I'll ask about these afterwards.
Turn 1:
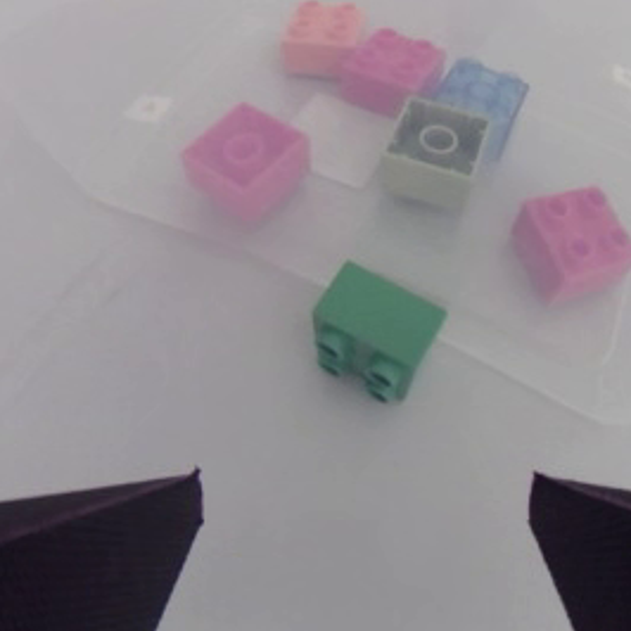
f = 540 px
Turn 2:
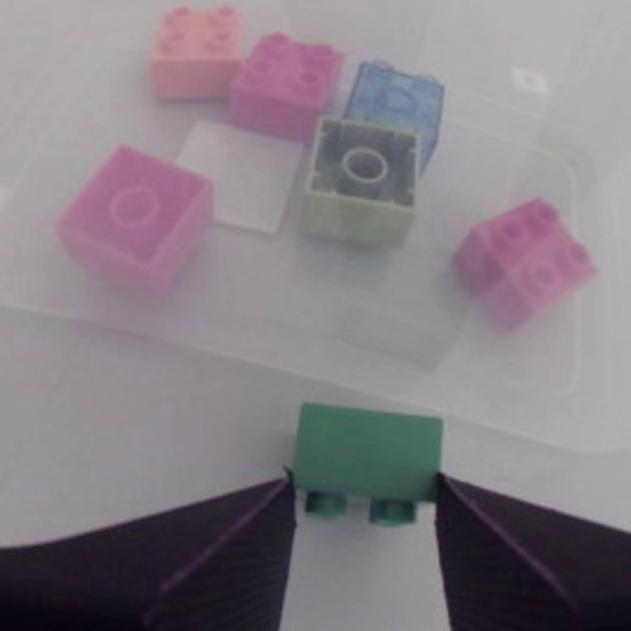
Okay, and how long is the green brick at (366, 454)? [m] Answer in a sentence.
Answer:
I make the green brick at (366, 454) about 0.031 metres.
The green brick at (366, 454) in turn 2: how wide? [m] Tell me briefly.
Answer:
Around 0.019 metres across.
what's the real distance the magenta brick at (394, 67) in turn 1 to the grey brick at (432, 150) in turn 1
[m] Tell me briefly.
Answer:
About 0.046 metres.
